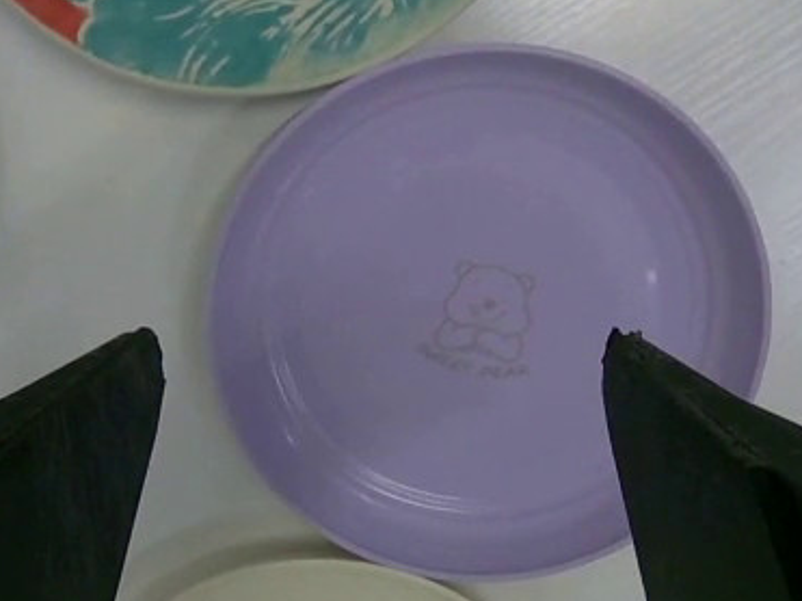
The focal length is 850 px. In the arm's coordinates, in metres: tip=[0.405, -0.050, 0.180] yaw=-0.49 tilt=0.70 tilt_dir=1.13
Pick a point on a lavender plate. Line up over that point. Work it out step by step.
Lavender plate: at (439, 243)
Going straight down, the gripper lands at: (414, 221)
Offset right in the image ≈ 0.009 m
Offset up in the image ≈ -0.008 m
Image right, in the arm's axes = (cos(yaw), sin(yaw)) = (cos(-0.49), sin(-0.49)) = (0.882, -0.471)
Image up, in the arm's axes = (-sin(yaw), cos(yaw)) = (0.471, 0.882)
Move = offset right × image right + offset up × image up = 0.009 × (0.882, -0.471) + (-0.008) × (0.471, 0.882) = (0.004, -0.011) m
Target = tip + move = (0.405, -0.050) + (0.004, -0.011) = (0.409, -0.061) m
Distance to move = √(0.004² + (-0.011)²) = 0.012 m
Lined up to begin with (within 0.02 m)? 0.012 < 0.02, so yes
